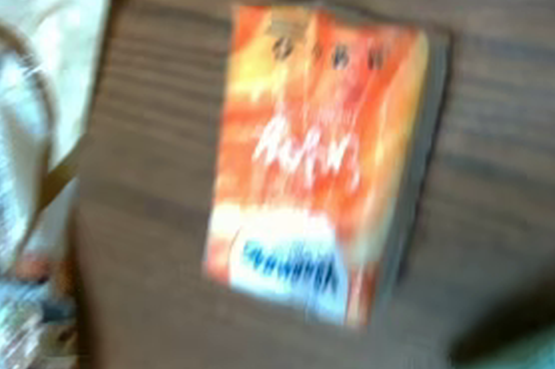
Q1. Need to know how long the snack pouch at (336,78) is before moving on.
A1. 7.3 centimeters

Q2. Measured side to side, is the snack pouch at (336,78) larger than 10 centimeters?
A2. No

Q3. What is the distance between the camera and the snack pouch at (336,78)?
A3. 15.2 centimeters

